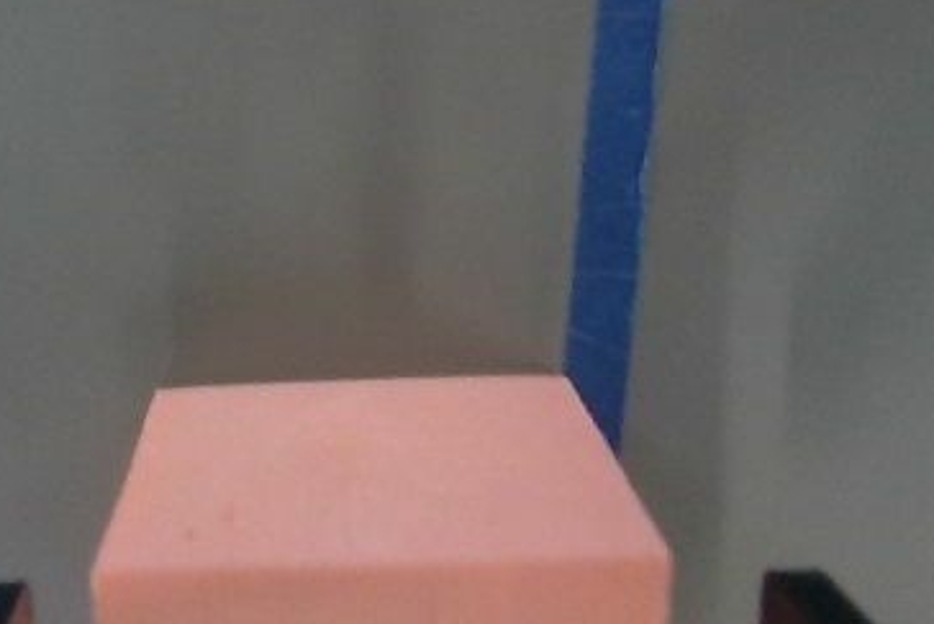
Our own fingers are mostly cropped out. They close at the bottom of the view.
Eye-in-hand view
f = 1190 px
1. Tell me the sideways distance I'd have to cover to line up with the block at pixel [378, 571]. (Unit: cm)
Left 0.4 centimeters.
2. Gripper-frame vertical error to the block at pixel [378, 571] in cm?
Up 2.2 centimeters.
